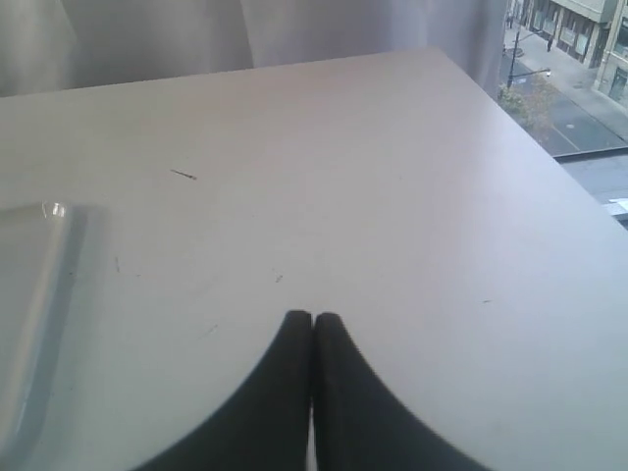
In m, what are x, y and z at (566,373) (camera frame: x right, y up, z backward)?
(0.151, -0.093, -0.290)

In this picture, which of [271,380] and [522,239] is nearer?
[271,380]

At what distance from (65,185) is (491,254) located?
0.421 metres

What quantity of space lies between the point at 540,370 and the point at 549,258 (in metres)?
0.104

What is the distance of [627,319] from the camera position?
317 millimetres

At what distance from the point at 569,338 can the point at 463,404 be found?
8.8 centimetres

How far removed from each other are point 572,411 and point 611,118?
2.262 metres

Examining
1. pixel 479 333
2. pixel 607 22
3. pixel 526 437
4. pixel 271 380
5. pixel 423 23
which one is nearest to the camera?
pixel 271 380

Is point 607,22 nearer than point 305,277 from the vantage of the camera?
No

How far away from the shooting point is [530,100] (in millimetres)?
2256

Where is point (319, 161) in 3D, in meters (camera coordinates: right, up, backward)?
(0.007, 0.058, -0.508)

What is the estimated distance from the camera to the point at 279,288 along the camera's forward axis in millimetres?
365

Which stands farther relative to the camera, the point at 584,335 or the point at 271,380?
the point at 584,335

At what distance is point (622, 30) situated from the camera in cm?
210.7

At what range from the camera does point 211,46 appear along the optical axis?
0.748 m

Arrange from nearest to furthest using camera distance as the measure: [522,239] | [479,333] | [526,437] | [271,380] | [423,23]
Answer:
1. [271,380]
2. [526,437]
3. [479,333]
4. [522,239]
5. [423,23]

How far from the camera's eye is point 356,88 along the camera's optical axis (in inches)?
25.56

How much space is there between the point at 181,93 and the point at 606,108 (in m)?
2.141

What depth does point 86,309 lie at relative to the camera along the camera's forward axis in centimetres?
36.4

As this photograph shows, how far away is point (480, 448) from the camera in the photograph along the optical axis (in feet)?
0.852

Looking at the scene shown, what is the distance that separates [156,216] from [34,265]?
105mm

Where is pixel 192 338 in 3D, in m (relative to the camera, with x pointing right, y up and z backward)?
(-0.083, -0.083, -0.335)

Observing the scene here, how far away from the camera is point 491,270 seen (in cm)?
36.3
